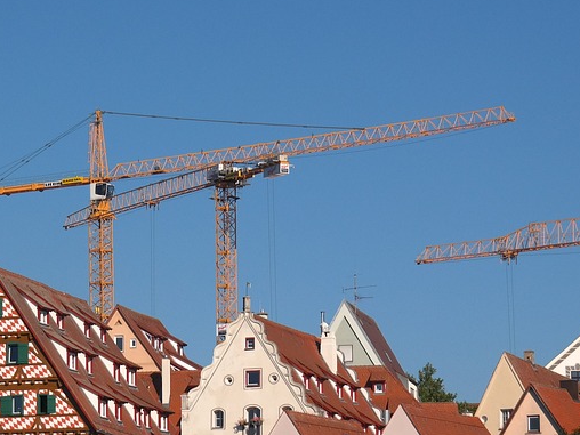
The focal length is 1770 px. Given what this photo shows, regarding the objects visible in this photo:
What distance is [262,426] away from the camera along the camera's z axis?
77.8 metres

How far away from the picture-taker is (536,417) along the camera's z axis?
227ft

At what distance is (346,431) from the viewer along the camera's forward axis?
79.1 metres

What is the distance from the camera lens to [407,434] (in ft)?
236

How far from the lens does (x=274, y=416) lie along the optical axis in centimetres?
7795

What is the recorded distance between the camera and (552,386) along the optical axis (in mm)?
80243

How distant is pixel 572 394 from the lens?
262 ft

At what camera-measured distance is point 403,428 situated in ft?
236
